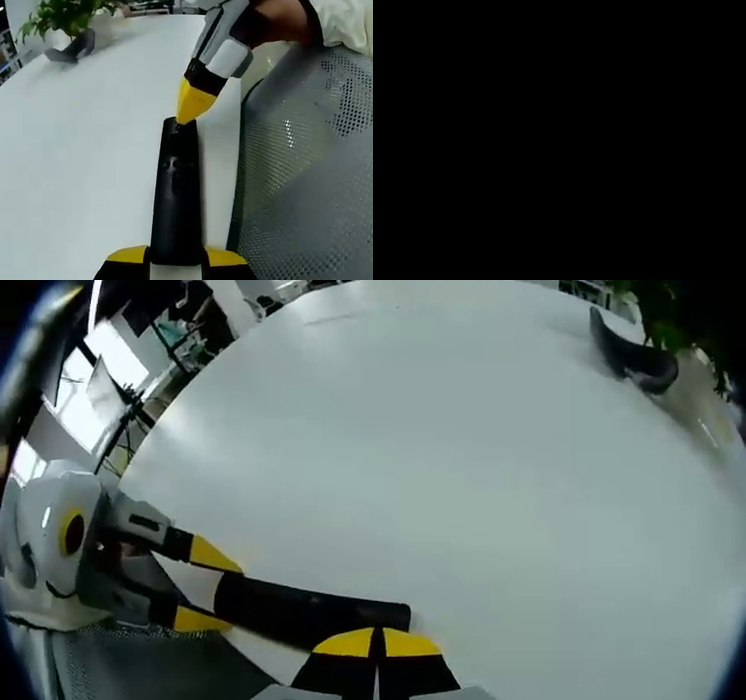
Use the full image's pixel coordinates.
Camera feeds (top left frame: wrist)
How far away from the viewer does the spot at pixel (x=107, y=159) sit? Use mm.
181 millimeters
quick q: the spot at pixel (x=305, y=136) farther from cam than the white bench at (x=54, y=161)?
no
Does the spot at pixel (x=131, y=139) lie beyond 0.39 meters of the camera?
no
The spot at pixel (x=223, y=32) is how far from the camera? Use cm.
10.9 centimeters
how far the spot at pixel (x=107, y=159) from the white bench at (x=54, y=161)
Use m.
0.081 meters
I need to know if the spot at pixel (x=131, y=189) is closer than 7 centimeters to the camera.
no
